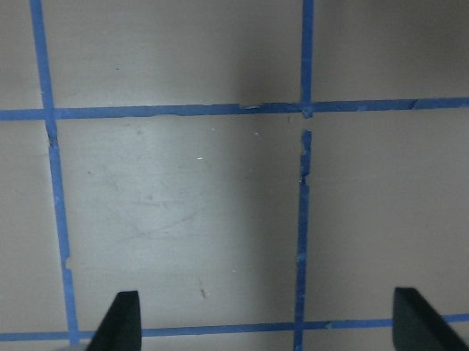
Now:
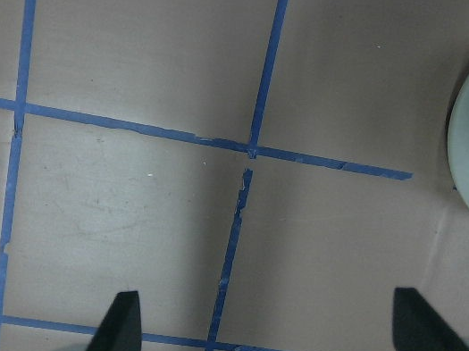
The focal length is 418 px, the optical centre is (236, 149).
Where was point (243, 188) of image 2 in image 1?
[304, 152]
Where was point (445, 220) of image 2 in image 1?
out of view
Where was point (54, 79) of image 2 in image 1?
[77, 75]
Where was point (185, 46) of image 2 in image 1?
[209, 7]
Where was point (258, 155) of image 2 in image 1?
[314, 113]
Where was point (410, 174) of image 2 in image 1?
out of view
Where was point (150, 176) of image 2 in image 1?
[200, 159]
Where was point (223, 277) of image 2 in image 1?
[300, 253]
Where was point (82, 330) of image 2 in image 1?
[161, 333]
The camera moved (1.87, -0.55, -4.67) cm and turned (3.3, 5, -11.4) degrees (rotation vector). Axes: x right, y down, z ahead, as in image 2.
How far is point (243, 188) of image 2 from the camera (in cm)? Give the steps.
Match in image 1: (304, 152)
Lens distortion: small
Without the rotation = (304, 152) rotated by (-3.3, -5, 11.4) degrees = (263, 186)
Shift in x = 263 - 243 = 20 px
Pixels from centre = 263 - 236 = 27 px
Depth = (focal length · move right - pixels from centre · move ahead) / shift = (418 · 1.87 - 27 · (-4.67)) / 20 = (781.66 - (-126.09)) / 20 = 907.75 / 20 = 45.4 cm
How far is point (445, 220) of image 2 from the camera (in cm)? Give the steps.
Match in image 1: out of view, so can't triangulate
Depth ≈ 49.0 cm
